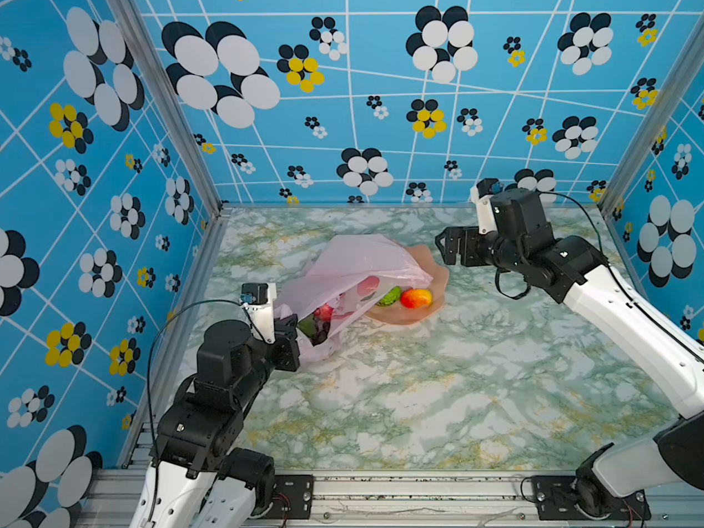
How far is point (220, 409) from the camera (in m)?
0.50
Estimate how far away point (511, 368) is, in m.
0.92
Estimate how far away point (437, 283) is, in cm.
102.6
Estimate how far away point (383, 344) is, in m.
0.95
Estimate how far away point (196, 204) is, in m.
1.18
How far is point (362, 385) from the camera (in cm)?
88.8
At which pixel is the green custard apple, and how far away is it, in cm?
(393, 295), 96.4 cm
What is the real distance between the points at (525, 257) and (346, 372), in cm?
52.2
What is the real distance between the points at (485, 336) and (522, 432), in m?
0.22
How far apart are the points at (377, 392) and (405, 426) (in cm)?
8.9
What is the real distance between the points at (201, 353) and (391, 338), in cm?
52.7
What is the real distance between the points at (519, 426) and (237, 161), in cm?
97.4
